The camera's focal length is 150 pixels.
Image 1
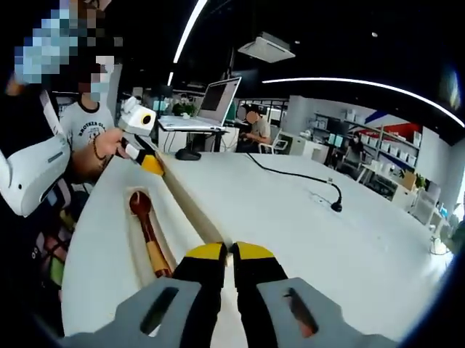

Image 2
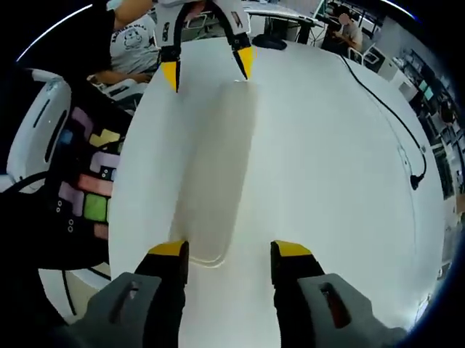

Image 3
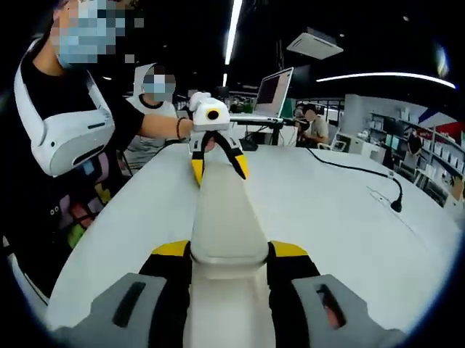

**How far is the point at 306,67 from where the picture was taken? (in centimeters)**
143 cm

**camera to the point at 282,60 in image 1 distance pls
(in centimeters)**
274 cm

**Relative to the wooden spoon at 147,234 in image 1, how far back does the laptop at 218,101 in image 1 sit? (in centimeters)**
52 cm

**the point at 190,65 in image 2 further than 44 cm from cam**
No

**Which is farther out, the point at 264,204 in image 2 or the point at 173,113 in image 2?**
The point at 173,113 in image 2

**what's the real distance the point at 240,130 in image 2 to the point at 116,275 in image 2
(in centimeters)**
27 cm

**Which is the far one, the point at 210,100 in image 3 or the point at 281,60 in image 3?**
The point at 281,60 in image 3

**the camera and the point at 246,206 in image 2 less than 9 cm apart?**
No

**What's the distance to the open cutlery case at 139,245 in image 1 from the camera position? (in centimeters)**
18 cm

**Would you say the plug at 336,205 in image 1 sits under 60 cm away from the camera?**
Yes

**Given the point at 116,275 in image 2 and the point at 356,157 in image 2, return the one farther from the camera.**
The point at 356,157 in image 2

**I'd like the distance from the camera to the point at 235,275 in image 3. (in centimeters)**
9 cm

